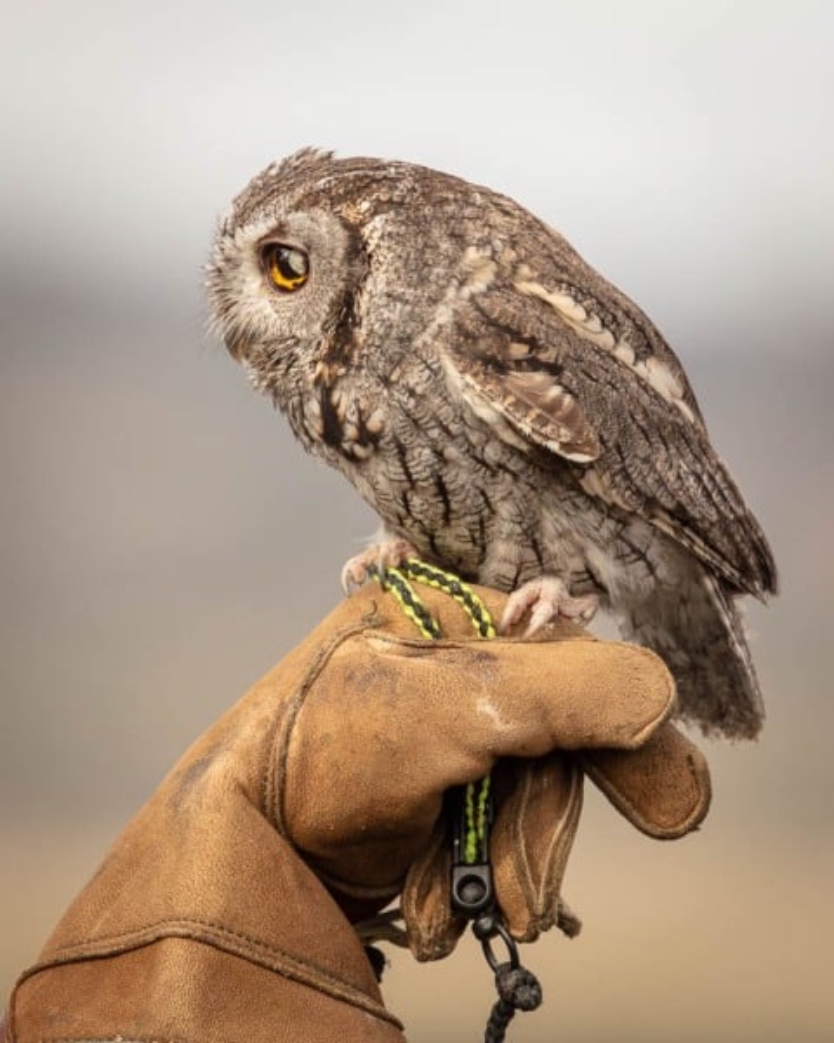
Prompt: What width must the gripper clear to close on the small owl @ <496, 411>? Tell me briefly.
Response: Something like 10.5 cm.

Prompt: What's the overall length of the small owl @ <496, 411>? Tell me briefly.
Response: About 19.5 cm.

